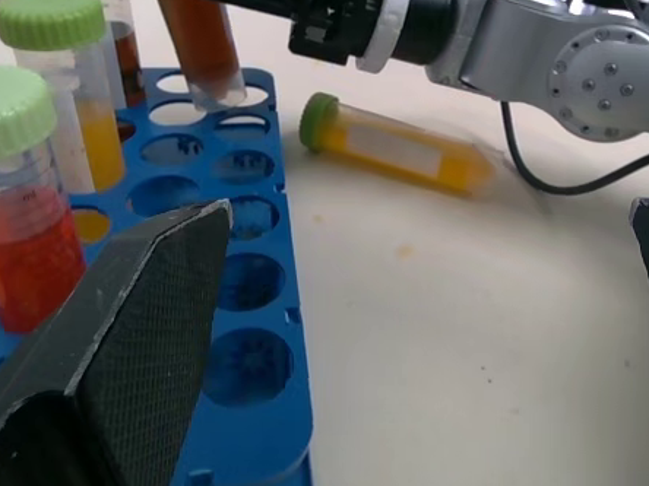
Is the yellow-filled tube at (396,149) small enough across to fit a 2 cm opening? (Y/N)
N
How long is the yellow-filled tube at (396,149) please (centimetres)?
11.0 cm
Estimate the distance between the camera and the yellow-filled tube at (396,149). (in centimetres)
32.5 cm
